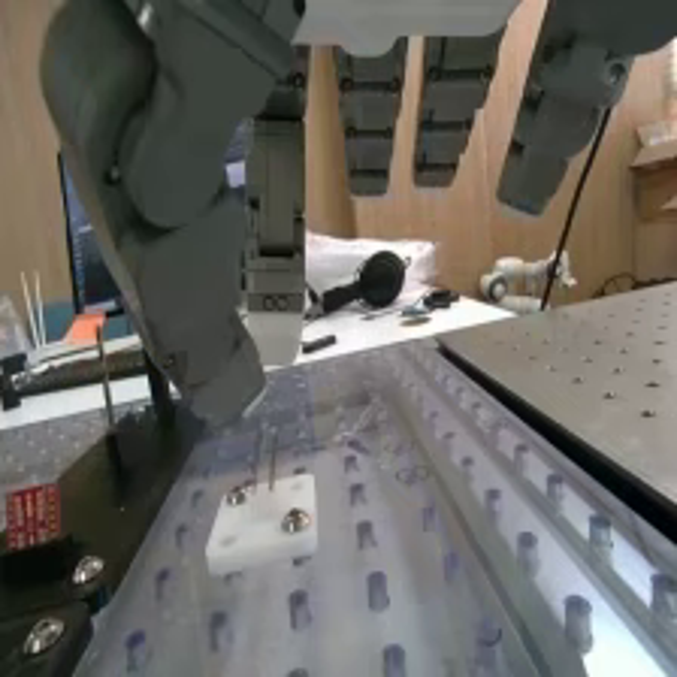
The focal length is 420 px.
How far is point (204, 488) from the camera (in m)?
0.203
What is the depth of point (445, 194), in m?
2.565
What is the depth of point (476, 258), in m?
2.642
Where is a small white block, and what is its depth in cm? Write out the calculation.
Pixel: (249, 533)
Edge pixels: (210, 537), (316, 511)
Size in the image = √((316 - 210)² + (537 - 511)²) = 109 px
True size ≈ 3.9 cm
Depth = focal length · true size / size in the image = 420 · 3.9 / 109 = 15.0 cm
